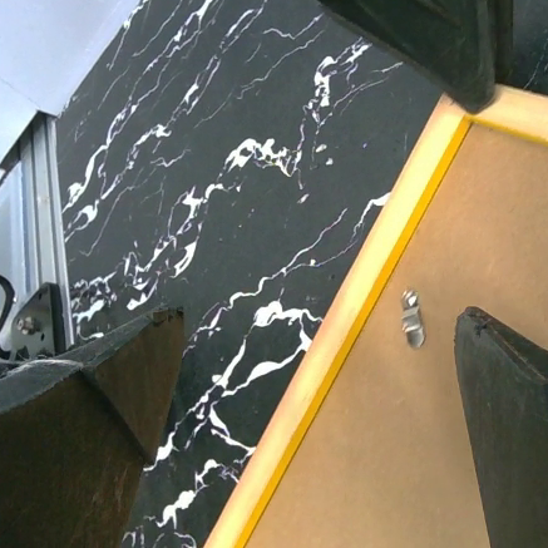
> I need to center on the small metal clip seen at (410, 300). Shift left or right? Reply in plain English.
Confirmed: right.
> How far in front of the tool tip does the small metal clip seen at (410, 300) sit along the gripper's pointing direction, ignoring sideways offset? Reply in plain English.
Approximately 4.5 centimeters.
